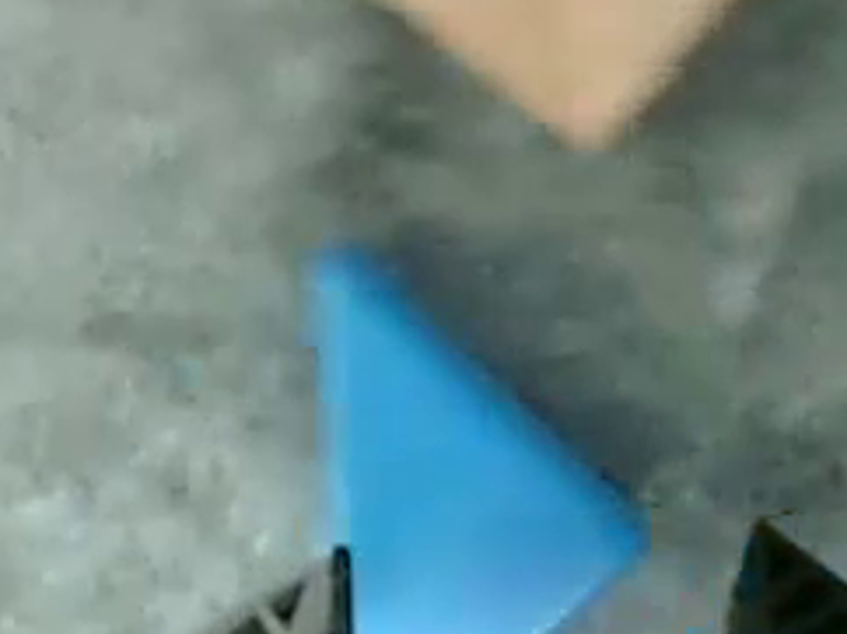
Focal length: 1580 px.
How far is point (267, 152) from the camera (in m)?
0.130
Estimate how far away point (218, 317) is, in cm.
13.4
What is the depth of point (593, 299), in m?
0.130
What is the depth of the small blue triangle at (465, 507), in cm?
12.7
